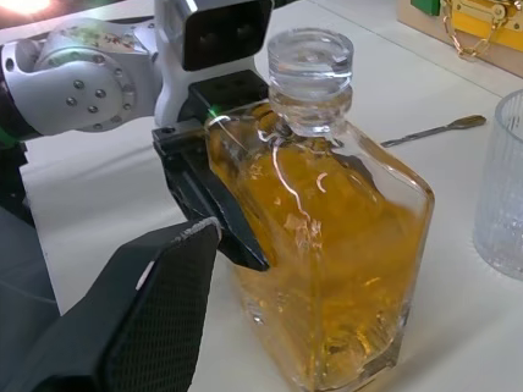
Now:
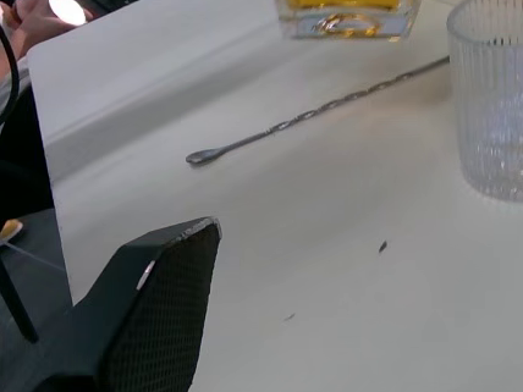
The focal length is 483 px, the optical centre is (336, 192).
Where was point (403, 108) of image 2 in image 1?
[412, 170]
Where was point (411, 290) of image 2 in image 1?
[438, 361]
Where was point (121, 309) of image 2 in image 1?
on the gripper
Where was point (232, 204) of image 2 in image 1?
hidden
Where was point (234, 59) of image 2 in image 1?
hidden
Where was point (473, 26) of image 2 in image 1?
[512, 119]
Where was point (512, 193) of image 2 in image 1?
out of view
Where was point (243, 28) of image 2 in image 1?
hidden
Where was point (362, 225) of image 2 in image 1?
hidden
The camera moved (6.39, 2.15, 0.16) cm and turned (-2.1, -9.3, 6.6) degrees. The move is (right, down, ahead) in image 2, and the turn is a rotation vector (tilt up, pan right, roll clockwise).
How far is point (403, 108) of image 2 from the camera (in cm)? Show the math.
In image 1: (412, 170)
Lens distortion: small
Corrected for the turn = (412, 170) rotated by (2.1, 9.3, -6.6) degrees = (491, 137)
Disparity in x = 491 − 403 = 88 px
Pixels from centre = 491 − 336 = 155 px
Depth = (focal length × move right − pixels from centre × move ahead) / disparity = (483 × 6.39 − 155 × 0.16) / 88 = (3086.37 − 24.8) / 88 = 3061.57 / 88 = 34.8 cm
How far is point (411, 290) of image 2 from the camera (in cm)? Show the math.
In image 1: (438, 361)
Lens distortion: small
Corrected for the turn = (438, 361) rotated by (2.1, 9.3, -6.6) degrees = (541, 332)
Disparity in x = 541 − 411 = 130 px
Pixels from centre = 541 − 336 = 205 px
Depth = (focal length × move right − pixels from centre × move ahead) / disparity = (483 × 6.39 − 205 × 0.16) / 130 = (3086.37 − 32.8) / 130 = 3053.57 / 130 = 23.5 cm
